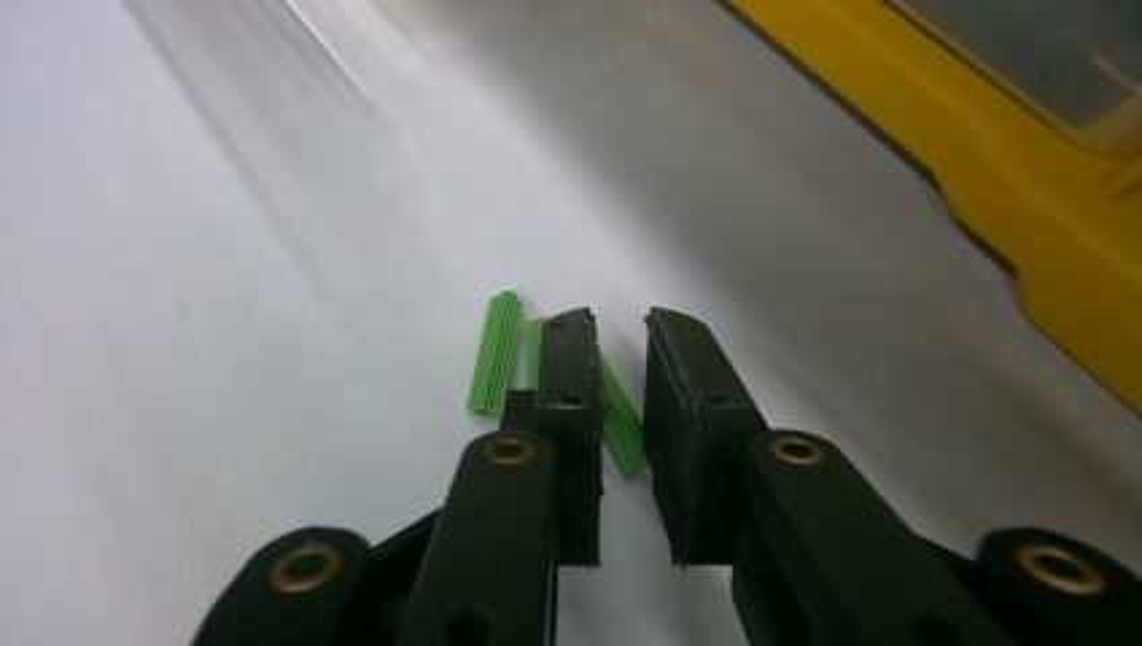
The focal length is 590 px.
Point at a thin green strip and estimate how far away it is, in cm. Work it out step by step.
Position in the image: (505, 308)
Endpoints: (483, 414), (510, 290)
Size in the image = √((510 − 483)² + (414 − 290)²) = 127 px
Physical size ≈ 2.5 cm
Depth = focal length × physical size ÷ size in the image = 590 × 2.5 ÷ 127 = 11.6 cm
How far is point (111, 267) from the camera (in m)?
0.12
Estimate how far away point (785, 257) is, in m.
0.12
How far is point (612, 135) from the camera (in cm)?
13.8
